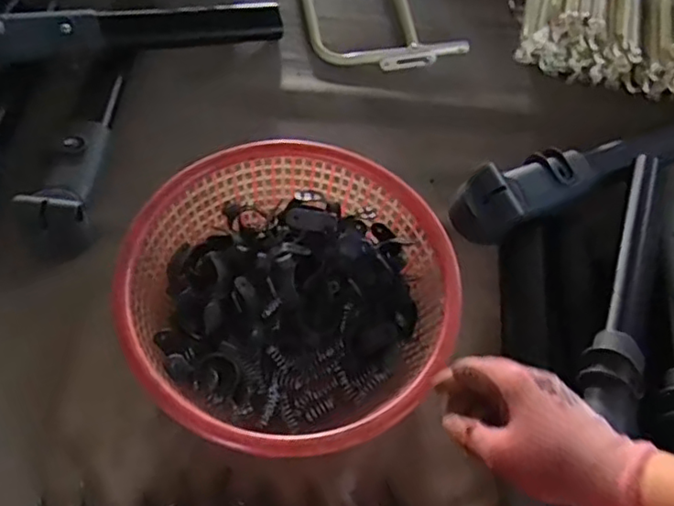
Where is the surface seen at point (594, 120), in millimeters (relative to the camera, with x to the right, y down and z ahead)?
(322, -166, 800)

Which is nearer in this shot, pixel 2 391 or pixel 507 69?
pixel 2 391

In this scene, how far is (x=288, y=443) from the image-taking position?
0.492 meters

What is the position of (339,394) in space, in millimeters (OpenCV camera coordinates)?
(2, 136, 600)

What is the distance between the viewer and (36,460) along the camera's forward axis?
1.812ft

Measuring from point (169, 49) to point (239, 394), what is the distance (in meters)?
0.440

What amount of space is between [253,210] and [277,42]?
0.292 m

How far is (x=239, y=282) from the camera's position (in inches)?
23.67

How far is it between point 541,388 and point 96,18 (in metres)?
0.638

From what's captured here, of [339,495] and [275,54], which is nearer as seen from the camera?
[339,495]

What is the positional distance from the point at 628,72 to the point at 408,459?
566 mm

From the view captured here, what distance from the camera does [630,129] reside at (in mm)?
804

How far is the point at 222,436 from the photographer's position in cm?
48.8

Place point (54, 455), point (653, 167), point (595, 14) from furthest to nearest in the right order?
point (595, 14) → point (653, 167) → point (54, 455)

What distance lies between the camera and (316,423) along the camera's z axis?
58.6cm

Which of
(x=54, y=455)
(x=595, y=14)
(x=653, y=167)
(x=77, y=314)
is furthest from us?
(x=595, y=14)

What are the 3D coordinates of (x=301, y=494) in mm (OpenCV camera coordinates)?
(-32, 215, 556)

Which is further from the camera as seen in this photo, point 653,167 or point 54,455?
point 653,167

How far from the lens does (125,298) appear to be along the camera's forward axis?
1.758 ft

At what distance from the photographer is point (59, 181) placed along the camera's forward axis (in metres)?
0.648

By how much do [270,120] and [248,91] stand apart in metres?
0.050

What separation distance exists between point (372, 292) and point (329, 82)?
306 millimetres

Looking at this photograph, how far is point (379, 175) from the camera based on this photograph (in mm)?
624
